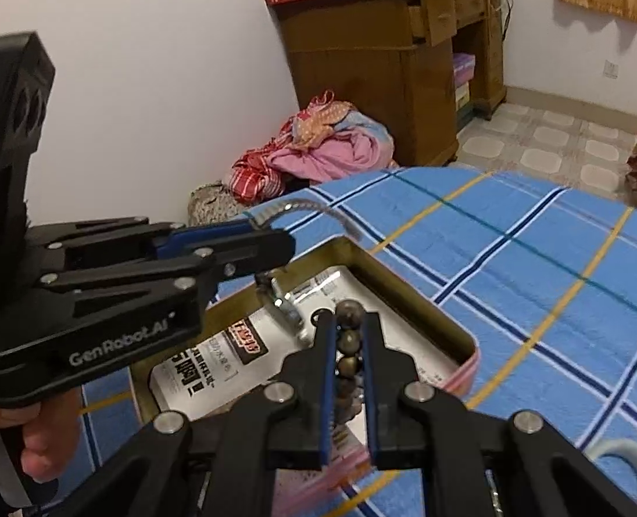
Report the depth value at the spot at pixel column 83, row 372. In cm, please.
roughly 8.2cm

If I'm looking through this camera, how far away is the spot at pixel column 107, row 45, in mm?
roughly 784mm

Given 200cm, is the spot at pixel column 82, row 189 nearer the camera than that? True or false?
true

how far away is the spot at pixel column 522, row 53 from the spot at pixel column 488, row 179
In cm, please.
roughly 190.8cm

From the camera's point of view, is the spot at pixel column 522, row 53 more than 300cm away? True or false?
false

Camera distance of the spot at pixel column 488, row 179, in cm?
roughly 34.7cm

